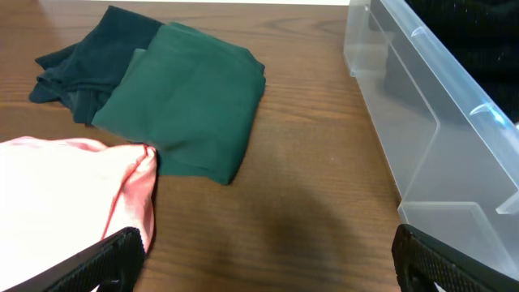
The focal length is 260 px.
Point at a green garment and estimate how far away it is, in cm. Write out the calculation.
Location: (181, 106)
Edge pixels: (122, 80), (250, 129)
Size in pixels = sqrt((250 - 122)^2 + (129 - 80)^2) = 137 px
Actual size: about 12.5 cm
Depth = focal length * actual size / size in pixels = 260 * 12.5 / 137 = 23.7 cm
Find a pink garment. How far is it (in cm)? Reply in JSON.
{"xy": [76, 183], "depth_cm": 20.0}
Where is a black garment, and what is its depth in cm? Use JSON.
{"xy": [79, 78], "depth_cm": 32.1}
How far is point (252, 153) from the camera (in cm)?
28.0
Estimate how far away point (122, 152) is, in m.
0.226
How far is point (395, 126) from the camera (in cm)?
23.3
